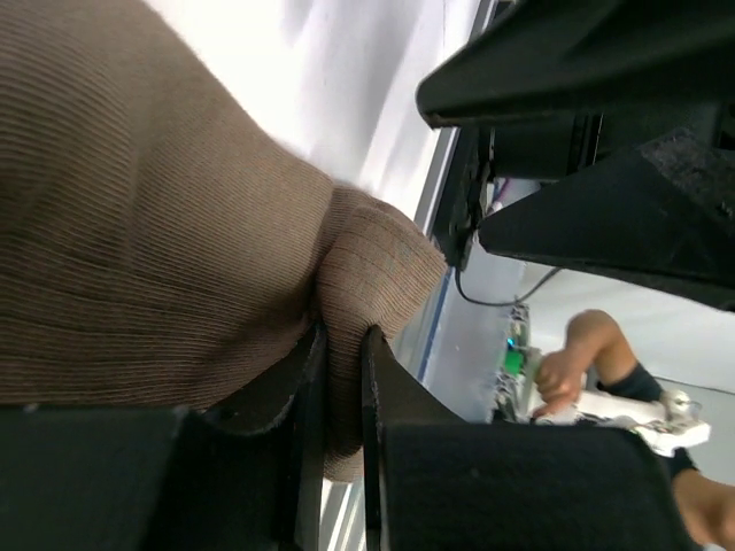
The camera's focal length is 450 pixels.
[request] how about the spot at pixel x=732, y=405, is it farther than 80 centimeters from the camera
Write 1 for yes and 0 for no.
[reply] 1
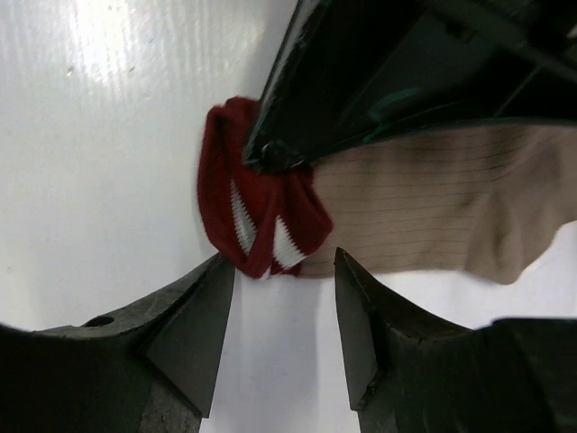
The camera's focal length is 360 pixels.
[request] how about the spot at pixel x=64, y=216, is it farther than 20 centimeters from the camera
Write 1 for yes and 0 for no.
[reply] 0
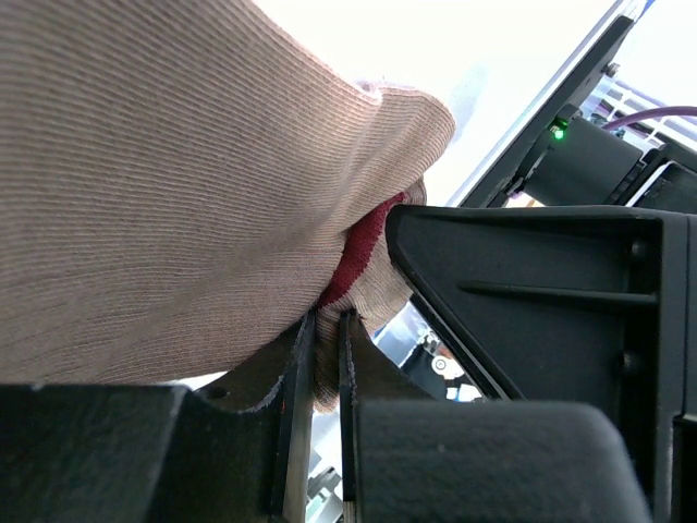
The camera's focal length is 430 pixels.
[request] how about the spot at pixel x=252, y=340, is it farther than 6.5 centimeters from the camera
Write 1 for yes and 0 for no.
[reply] 1
